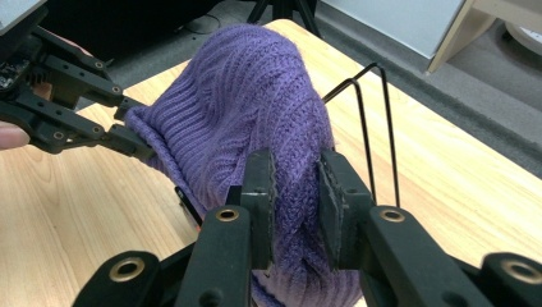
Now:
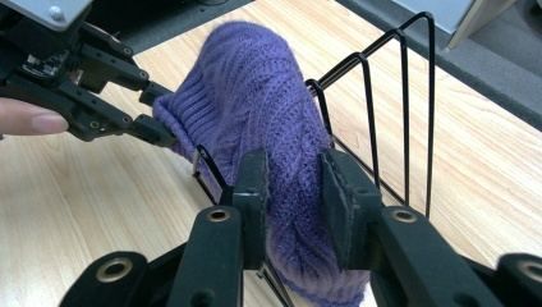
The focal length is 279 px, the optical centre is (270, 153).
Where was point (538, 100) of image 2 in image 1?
[514, 120]
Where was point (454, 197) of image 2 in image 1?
[426, 220]
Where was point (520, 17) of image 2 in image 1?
[493, 43]
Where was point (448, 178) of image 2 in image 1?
[420, 201]
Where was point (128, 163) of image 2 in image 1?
[118, 192]
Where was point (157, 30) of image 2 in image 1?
[150, 57]
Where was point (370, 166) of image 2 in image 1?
hidden
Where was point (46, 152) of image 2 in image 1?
[38, 184]
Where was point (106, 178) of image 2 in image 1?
[96, 208]
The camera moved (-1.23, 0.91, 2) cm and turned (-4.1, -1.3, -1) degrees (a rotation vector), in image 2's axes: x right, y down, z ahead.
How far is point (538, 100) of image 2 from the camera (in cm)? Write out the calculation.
Same point in image 1: (514, 120)
Lens distortion: small
With the camera's turn undone = (514, 120) rotated by (4.1, 1.3, 1) degrees = (529, 103)
Parallax in x = 529 - 538 = -9 px, too small to triangulate
Estimated depth: about 110.1 cm
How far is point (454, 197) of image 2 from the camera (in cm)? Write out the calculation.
Same point in image 1: (426, 220)
Lens distortion: small
With the camera's turn undone = (426, 220) rotated by (4.1, 1.3, 1) degrees = (431, 203)
Parallax in x = 431 - 454 = -23 px
Pixels from centre = 431 - 270 = 161 px
Depth = (focal length * move right - pixels from centre * move ahead) / parallax = (279 * (-1.23) - 161 * 2) / (-23) = (-343.17 - 322) / (-23) = -665.17 / (-23) = 28.9 cm
